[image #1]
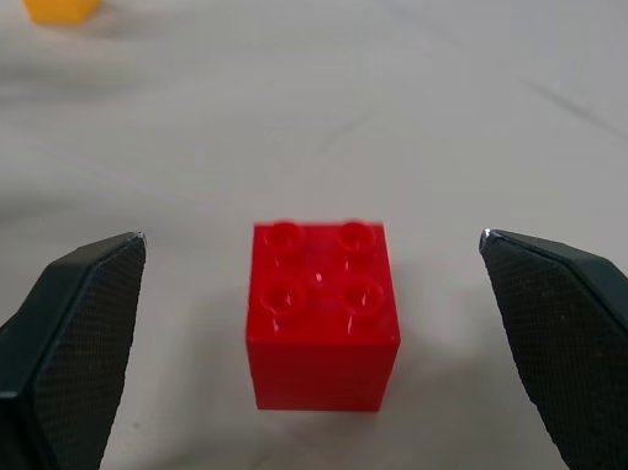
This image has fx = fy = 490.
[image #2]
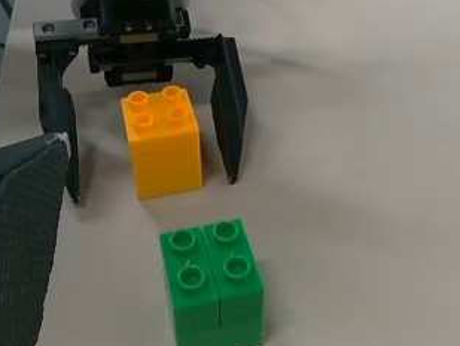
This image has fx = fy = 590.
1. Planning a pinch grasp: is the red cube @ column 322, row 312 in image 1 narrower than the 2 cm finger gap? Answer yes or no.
No
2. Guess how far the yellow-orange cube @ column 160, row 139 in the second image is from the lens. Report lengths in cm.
24.2 cm or so.
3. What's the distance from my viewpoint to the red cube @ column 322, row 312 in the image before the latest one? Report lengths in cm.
About 9.9 cm from the camera.
